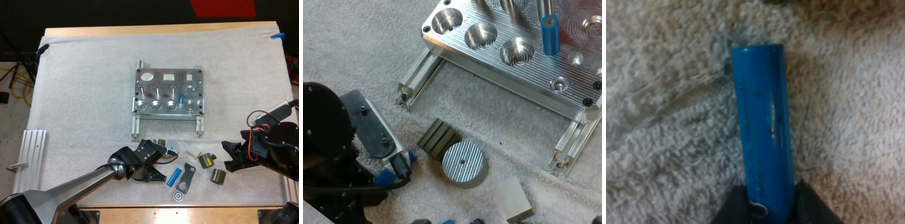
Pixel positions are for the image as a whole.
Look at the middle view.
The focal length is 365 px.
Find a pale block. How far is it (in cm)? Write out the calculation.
Location: (511, 199)
Endpoints: (502, 181), (521, 219)
Span in the image = sqrt((521 - 502)^2 + (219 - 181)^2) = 42 px
Actual span: about 4.6 cm
Distance = focal length * actual span / span in the image = 365 * 4.6 / 42 = 40.0 cm
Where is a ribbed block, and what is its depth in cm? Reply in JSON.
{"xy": [440, 139], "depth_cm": 43.0}
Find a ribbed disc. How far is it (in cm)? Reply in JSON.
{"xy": [464, 162], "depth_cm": 41.8}
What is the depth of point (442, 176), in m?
0.447
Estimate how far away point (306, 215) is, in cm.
46.2
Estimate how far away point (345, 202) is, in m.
0.345
